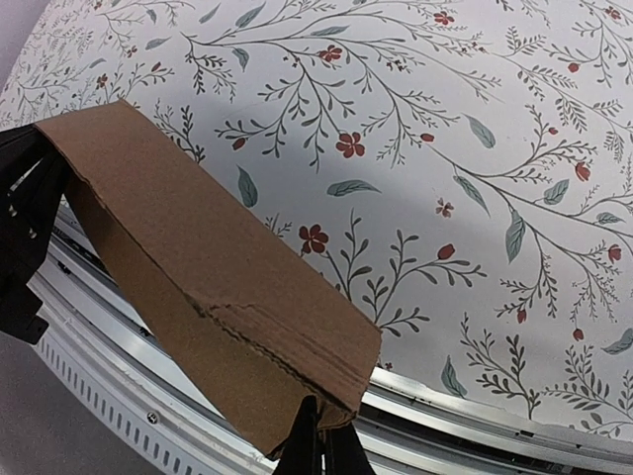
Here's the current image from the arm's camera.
> Looking at this photo, what's the depth of pixel column 527, row 421 (inches)?
Around 6.3 in
> Which is closer: pixel column 132, row 56, the metal rail seen at column 465, row 416?
The metal rail seen at column 465, row 416
> For this image, determine the depth of pixel column 339, row 51. Measure in inches.
Around 8.4 in
> What is the direct line distance between the metal rail seen at column 465, row 416 and pixel column 132, row 56 (inches)?
Around 16.2 in
> How distant is pixel column 45, row 109 from pixel column 354, row 225 (inches)?
Around 16.1 in
> Distance between pixel column 336, row 350 and pixel column 527, row 421 please
Measure in inches.
Around 6.3 in
